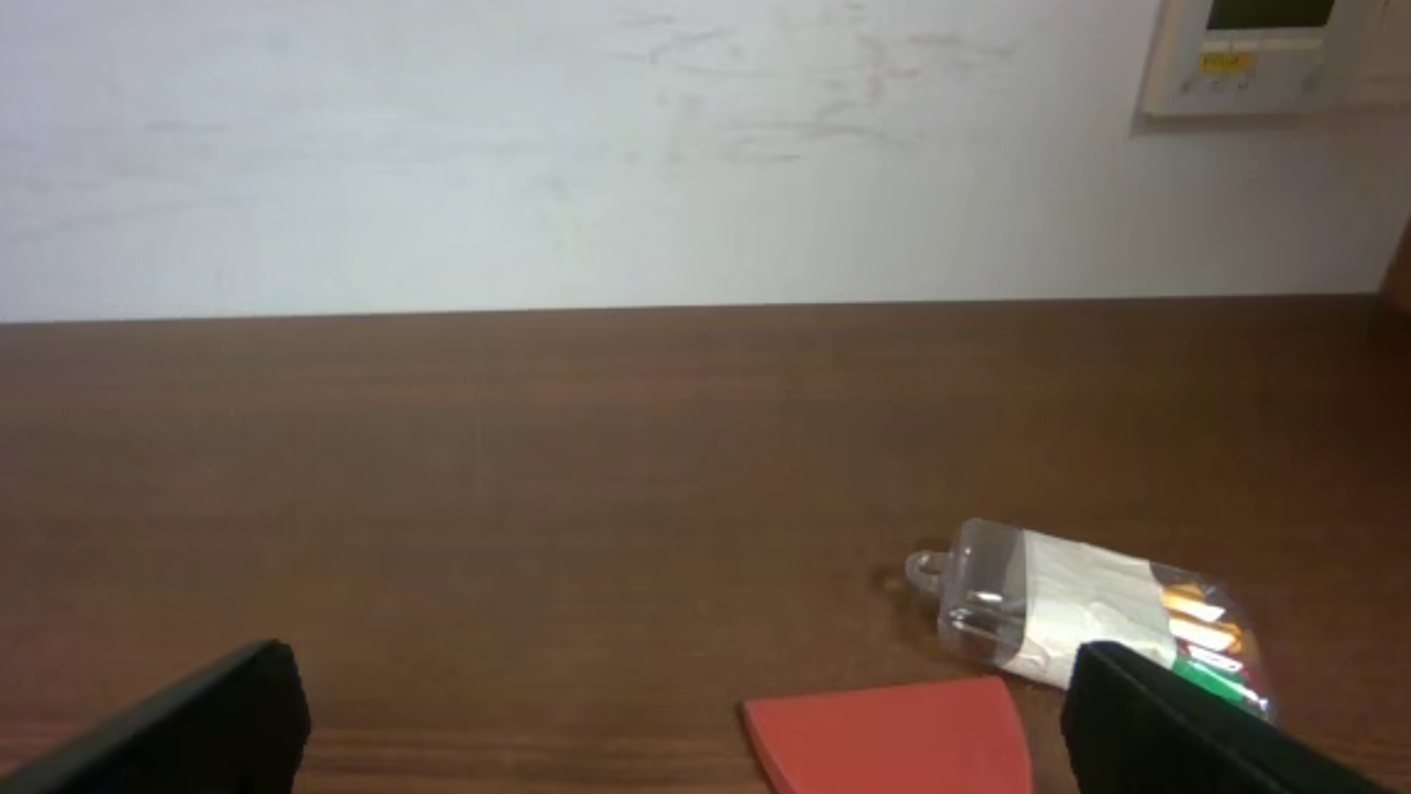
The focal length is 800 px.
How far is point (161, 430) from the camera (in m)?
0.482
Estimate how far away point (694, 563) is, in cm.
37.1
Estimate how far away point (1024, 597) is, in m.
0.300
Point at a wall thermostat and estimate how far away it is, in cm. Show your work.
Location: (1303, 18)
Edges: (1160, 30), (1367, 30)
Apparent size = 1367 - 1160 = 207 px
Physical size ≈ 13.8 cm
Distance from the camera = focal length × physical size / apparent size = 800 × 13.8 / 207 = 53.3 cm
